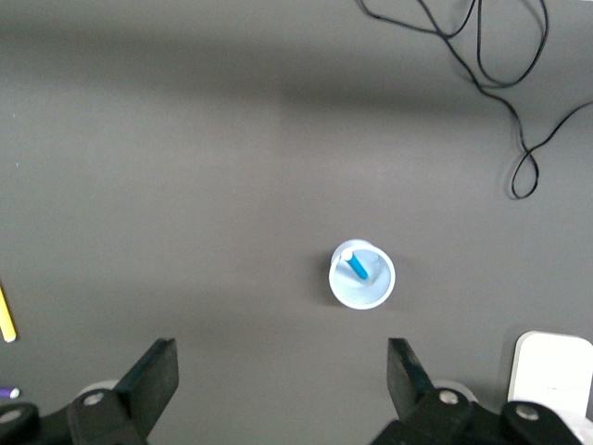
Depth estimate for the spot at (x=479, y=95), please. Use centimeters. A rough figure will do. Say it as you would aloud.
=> Fifty-seven centimetres
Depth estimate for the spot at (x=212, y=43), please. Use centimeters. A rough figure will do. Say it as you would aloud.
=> Fifty-eight centimetres
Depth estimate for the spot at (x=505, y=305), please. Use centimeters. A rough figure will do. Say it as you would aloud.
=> Fifty-nine centimetres
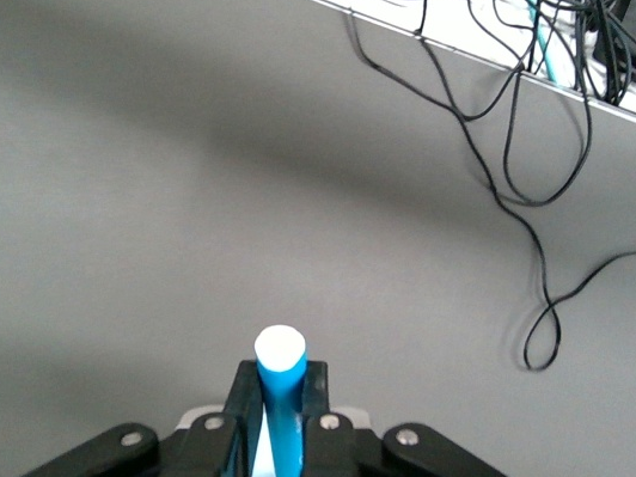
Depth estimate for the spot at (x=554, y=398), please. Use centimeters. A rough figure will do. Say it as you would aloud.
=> Fifty-one centimetres
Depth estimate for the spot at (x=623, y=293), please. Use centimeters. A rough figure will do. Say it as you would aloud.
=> Fifty-three centimetres
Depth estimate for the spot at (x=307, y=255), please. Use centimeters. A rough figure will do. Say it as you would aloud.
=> Forty-seven centimetres
